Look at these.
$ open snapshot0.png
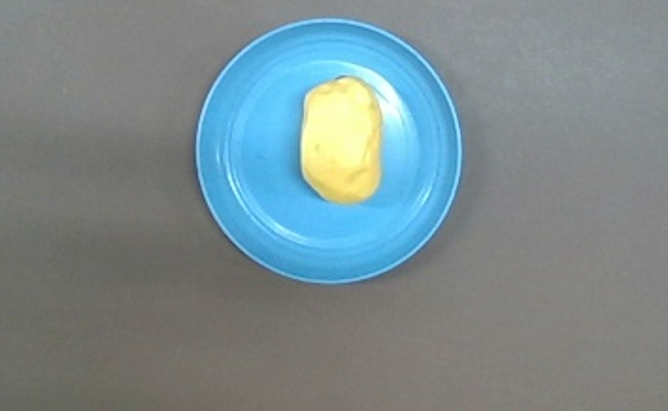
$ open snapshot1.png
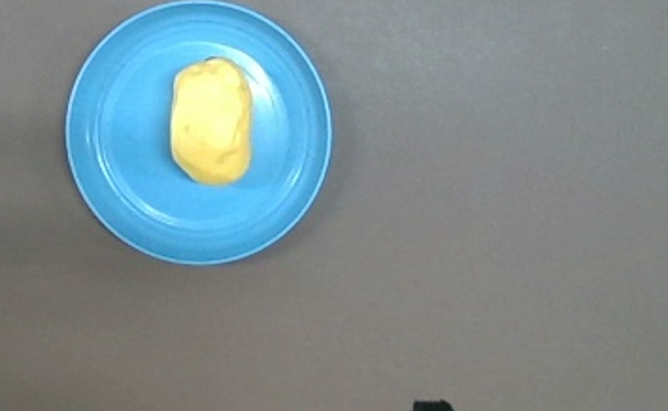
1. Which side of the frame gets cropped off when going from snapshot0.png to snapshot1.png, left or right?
left
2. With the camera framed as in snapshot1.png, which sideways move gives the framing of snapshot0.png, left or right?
left
